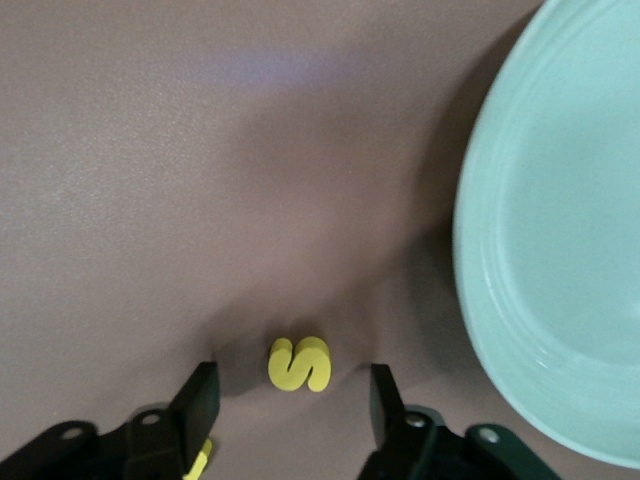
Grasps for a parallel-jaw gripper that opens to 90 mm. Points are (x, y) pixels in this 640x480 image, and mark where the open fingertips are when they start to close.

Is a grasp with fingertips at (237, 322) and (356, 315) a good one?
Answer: No

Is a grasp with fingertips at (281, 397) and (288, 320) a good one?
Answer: Yes

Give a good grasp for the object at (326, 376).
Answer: [[297, 405], [300, 313]]

